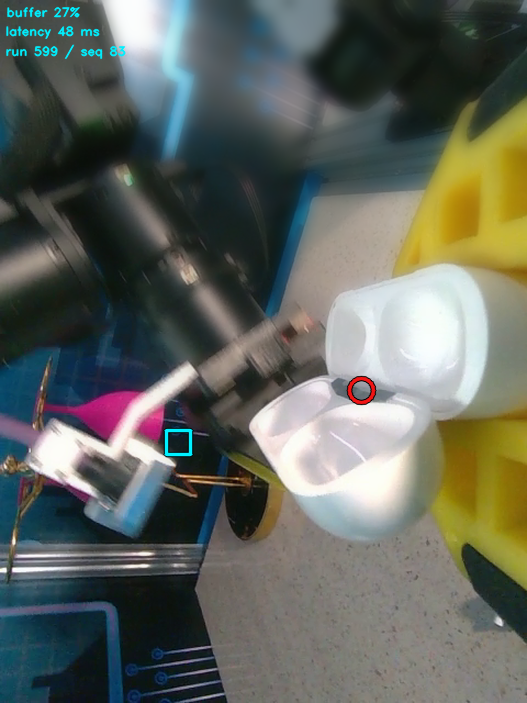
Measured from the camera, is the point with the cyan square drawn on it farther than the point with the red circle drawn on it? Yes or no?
yes
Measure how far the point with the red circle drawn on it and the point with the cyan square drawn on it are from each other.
roughly 28.0 inches
